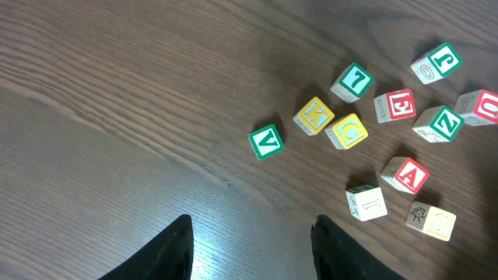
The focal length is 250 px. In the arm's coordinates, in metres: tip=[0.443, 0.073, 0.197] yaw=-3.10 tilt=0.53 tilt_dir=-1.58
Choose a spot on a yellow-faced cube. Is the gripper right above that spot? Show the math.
Yellow-faced cube: pixel (313, 117)
Where the gripper would land: (245, 182)
Offset right in the picture ≈ 0.073 m
Offset up in the picture ≈ 0.073 m
Picture right, in the arm's axes = (cos(yaw), sin(yaw)) = (cos(-3.10), sin(-3.10)) = (-0.999, -0.042)
Picture up, in the arm's axes = (-sin(yaw), cos(yaw)) = (0.042, -0.999)
Move = offset right × picture right + offset up × picture up = 0.073 × (-0.999, -0.042) + 0.073 × (0.042, -0.999) = (-0.070, -0.076) m
New position = tip + move = (0.443, 0.073) + (-0.070, -0.076) = (0.373, -0.003) m
Distance to move = √((-0.070)² + (-0.076)²) = 0.103 m
Lined up (within 0.02 m)? 0.103 ≥ 0.02, so no
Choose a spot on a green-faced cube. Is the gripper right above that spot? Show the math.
Green-faced cube: pixel (265, 139)
Where the gripper would land: (245, 182)
Offset right in the picture ≈ 0.021 m
Offset up in the picture ≈ 0.048 m
Picture right, in the arm's axes = (cos(yaw), sin(yaw)) = (cos(-3.10), sin(-3.10)) = (-0.999, -0.042)
Picture up, in the arm's axes = (-sin(yaw), cos(yaw)) = (0.042, -0.999)
Move = offset right × picture right + offset up × picture up = 0.021 × (-0.999, -0.042) + 0.048 × (0.042, -0.999) = (-0.019, -0.049) m
New position = tip + move = (0.443, 0.073) + (-0.019, -0.049) = (0.424, 0.024) m
Distance to move = √((-0.019)² + (-0.049)²) = 0.053 m
Lined up (within 0.02 m)? 0.053 ≥ 0.02, so no
